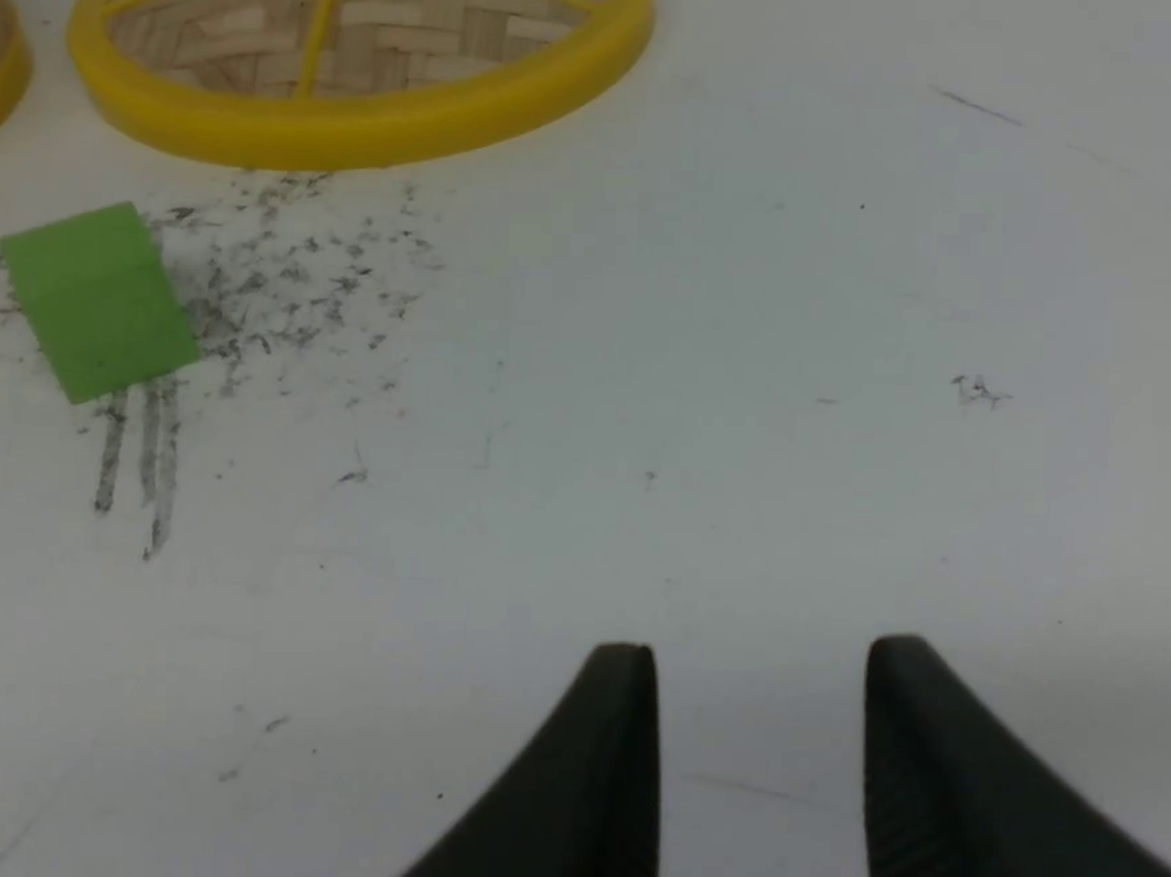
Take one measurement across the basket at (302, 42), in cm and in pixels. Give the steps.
Actual size ≈ 21.1 cm
Edges: (70, 41), (646, 41)
Apparent size = 646 - 70 = 576 px
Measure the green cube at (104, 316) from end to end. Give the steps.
Actual size ≈ 4.6 cm
Edges: (63, 219), (133, 383)
Apparent size = √((133 - 63)² + (383 - 219)²) = 178 px
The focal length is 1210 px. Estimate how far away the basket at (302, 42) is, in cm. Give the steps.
Depth = focal length · actual size / apparent size = 1210 · 21.1 / 576 = 44.3 cm
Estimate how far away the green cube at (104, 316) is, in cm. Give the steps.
Depth = focal length · actual size / apparent size = 1210 · 4.6 / 178 = 31.3 cm
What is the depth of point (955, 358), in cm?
33.5
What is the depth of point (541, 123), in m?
0.43
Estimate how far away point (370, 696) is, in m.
0.26
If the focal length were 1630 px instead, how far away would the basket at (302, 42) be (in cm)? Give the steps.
Depth = focal length · actual size / apparent size = 1630 · 21.1 / 576 = 59.7 cm
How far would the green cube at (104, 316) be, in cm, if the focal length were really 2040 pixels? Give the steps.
Depth = focal length · actual size / apparent size = 2040 · 4.6 / 178 = 52.7 cm
